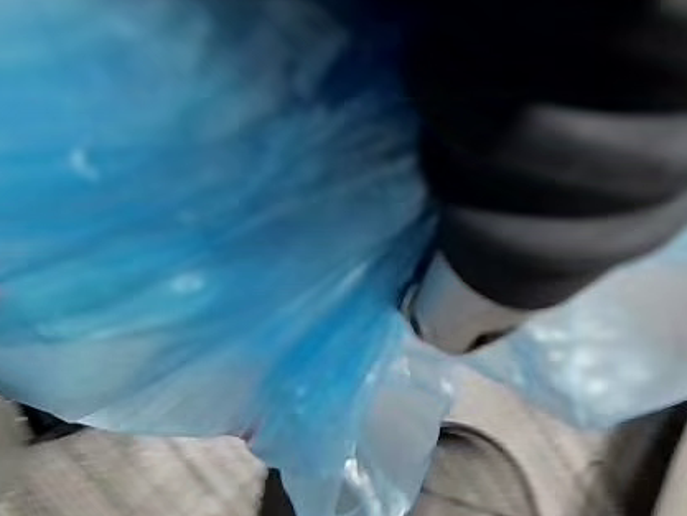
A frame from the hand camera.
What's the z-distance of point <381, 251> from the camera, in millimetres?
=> ~96 mm
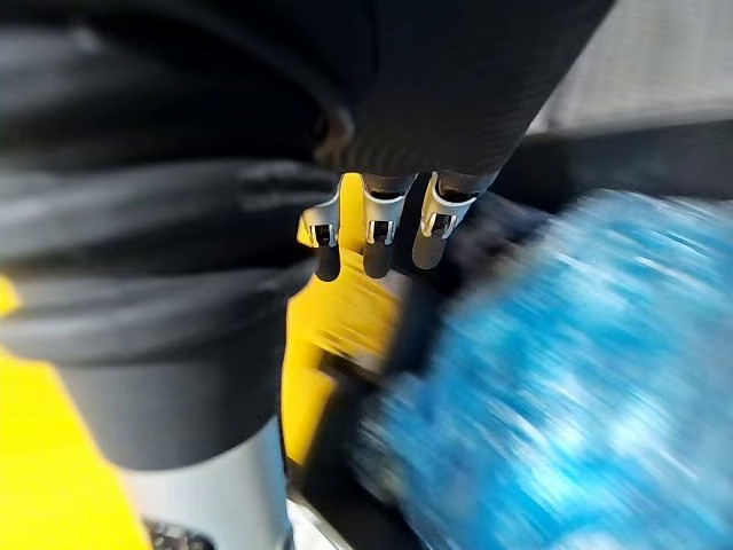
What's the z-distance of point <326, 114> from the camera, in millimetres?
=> ~54 mm
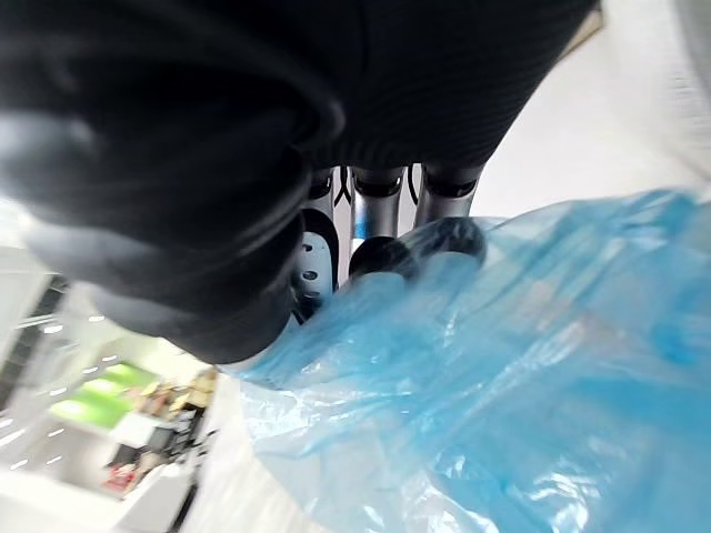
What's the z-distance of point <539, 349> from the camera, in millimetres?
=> ~111 mm
